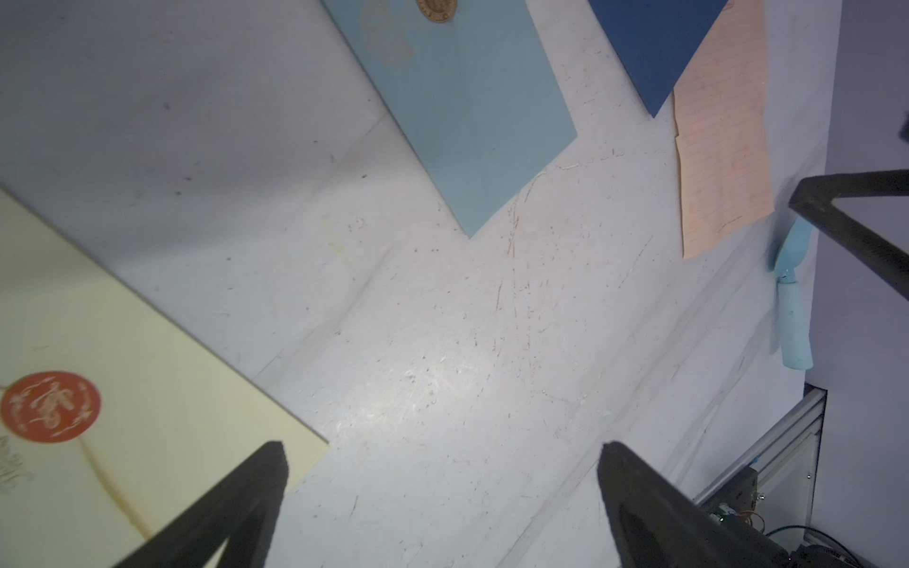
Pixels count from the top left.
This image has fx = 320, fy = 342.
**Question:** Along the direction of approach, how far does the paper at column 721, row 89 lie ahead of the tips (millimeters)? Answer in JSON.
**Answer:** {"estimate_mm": 269}

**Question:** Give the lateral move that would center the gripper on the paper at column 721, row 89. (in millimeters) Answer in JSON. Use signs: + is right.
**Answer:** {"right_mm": 249}

